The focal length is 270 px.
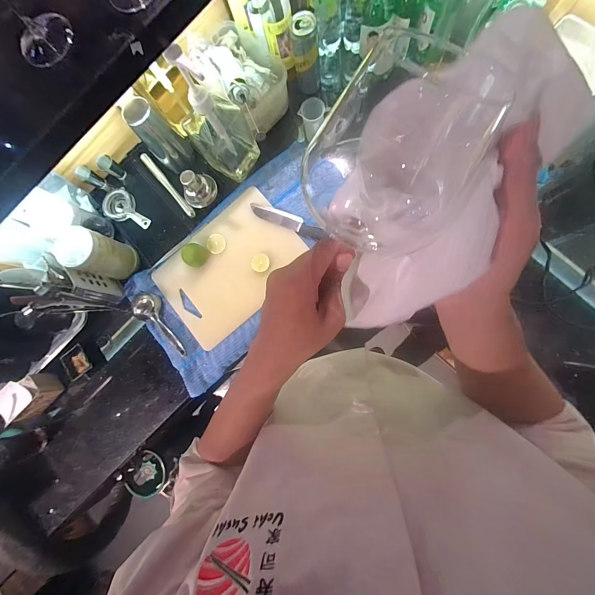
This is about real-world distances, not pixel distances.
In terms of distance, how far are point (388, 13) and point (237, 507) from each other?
862 millimetres

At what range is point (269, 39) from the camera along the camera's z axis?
59.0 centimetres

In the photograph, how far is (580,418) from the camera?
0.906ft

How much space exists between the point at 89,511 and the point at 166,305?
81.5cm

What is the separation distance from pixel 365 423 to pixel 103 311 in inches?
28.02

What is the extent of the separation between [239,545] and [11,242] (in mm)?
715

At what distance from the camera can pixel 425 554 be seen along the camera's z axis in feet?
0.555

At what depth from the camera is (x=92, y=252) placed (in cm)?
56.6

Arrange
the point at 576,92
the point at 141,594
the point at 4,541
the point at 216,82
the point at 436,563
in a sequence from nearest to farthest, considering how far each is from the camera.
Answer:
the point at 576,92, the point at 436,563, the point at 141,594, the point at 216,82, the point at 4,541

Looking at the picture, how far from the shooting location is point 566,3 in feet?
1.844

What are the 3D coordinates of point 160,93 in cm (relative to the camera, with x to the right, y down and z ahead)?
(-30.9, -46.0, 60.8)

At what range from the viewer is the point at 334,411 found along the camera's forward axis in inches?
13.29

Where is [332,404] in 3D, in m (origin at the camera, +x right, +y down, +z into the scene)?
(0.045, 0.139, 0.349)

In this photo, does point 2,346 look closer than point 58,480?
Yes

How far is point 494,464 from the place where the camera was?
0.221m

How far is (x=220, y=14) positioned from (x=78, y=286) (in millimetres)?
680

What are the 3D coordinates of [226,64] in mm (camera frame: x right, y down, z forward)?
(-165, -541, 625)

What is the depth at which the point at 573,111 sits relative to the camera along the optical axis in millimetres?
147

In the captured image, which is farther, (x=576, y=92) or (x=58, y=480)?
(x=58, y=480)

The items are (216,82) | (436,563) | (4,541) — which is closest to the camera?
(436,563)

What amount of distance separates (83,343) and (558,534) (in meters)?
0.902

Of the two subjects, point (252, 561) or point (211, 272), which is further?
point (211, 272)

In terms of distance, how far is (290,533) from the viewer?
0.192m
